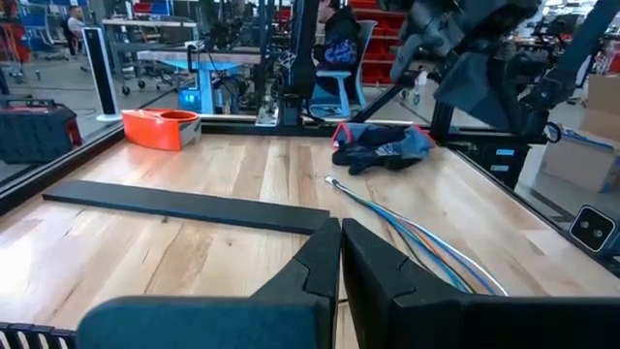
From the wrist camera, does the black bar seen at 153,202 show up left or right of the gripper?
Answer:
Pretty sure it's left.
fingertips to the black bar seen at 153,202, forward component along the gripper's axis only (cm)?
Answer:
About 30.2 cm.
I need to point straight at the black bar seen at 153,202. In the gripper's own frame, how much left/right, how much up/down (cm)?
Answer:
Move the gripper 23.4 cm to the left and 12.6 cm down.
